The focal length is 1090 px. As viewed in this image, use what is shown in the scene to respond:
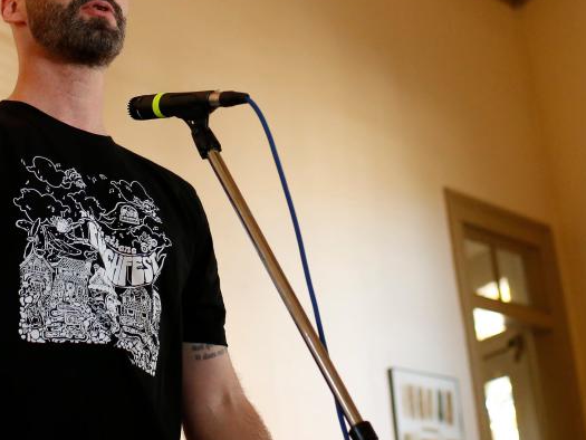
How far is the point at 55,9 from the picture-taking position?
5.29 ft

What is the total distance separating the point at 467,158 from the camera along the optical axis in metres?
4.66

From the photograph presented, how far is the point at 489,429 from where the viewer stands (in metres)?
4.10

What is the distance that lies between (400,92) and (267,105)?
867 mm

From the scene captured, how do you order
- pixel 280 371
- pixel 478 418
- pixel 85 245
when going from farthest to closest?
1. pixel 478 418
2. pixel 280 371
3. pixel 85 245

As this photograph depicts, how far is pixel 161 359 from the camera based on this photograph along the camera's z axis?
1359 mm

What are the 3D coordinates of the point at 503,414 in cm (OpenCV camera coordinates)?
(90, 84, 478)

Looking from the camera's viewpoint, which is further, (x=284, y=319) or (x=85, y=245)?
(x=284, y=319)

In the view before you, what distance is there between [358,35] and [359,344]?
52.9 inches

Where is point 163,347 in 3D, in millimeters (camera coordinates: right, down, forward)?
(-162, 160, 1370)

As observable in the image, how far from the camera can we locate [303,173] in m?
3.79

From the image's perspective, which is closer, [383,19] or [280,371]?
[280,371]

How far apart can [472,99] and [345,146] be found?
41.2 inches

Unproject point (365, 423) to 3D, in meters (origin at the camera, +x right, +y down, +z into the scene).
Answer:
(0.08, 0.22, 1.20)

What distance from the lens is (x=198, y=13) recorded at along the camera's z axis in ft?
12.1

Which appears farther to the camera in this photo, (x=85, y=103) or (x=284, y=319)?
(x=284, y=319)

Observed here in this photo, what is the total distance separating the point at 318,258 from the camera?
371cm

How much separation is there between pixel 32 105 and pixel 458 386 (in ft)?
9.20

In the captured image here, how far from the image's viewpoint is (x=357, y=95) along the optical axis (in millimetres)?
4233

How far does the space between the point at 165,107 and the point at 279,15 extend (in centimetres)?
267

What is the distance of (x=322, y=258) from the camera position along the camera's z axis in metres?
3.72

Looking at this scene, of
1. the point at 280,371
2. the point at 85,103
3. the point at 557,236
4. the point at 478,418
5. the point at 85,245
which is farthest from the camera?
the point at 557,236

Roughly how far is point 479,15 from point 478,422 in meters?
2.04
